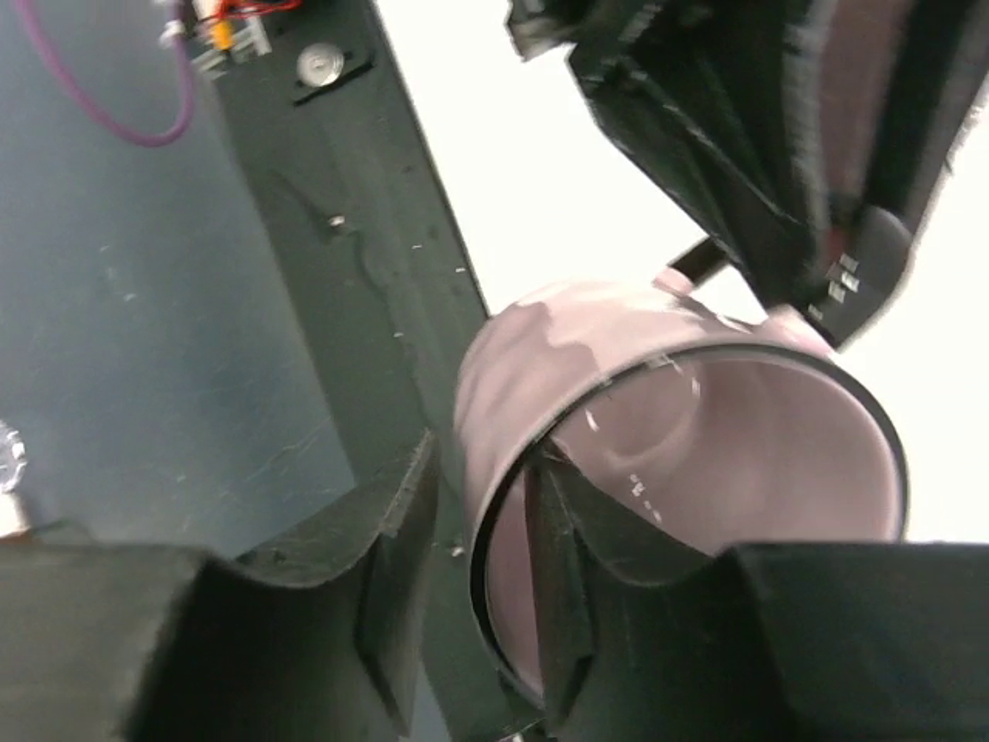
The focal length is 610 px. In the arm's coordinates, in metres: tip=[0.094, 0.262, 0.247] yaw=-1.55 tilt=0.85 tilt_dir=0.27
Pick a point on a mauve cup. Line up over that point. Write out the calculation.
Mauve cup: at (727, 428)
Going straight down, the gripper lands at: (479, 445)
Gap right in the picture ≈ 0.061 m
Gap up in the picture ≈ 0.003 m
Picture right, in the arm's axes = (cos(yaw), sin(yaw)) = (cos(-1.55), sin(-1.55)) = (0.021, -1.000)
Picture up, in the arm's axes = (-sin(yaw), cos(yaw)) = (1.000, 0.021)
Move = gap right × picture right + gap up × picture up = 0.061 × (0.021, -1.000) + 0.003 × (1.000, 0.021) = (0.004, -0.061) m
New position = tip + move = (0.094, 0.262) + (0.004, -0.061) = (0.098, 0.201) m
Length of the move = √(0.004² + (-0.061)²) = 0.061 m
Lined up already (within 0.02 m)? 0.061 ≥ 0.02, so no
